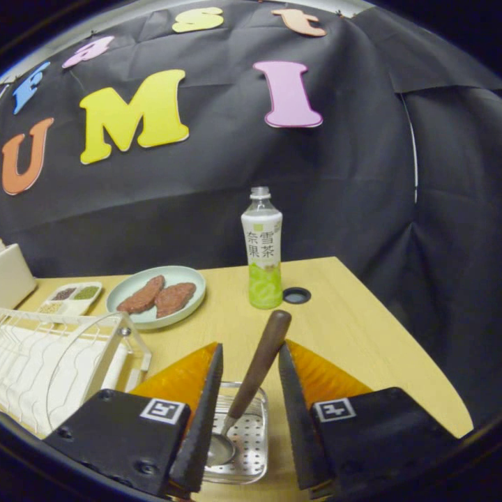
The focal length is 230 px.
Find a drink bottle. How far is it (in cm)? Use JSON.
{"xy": [262, 251], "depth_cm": 32.2}
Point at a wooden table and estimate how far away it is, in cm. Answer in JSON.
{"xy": [358, 335], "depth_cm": 28.1}
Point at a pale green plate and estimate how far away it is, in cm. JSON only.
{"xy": [151, 322], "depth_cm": 30.4}
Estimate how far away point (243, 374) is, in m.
0.24
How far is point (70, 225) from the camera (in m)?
0.53
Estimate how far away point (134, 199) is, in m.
0.54
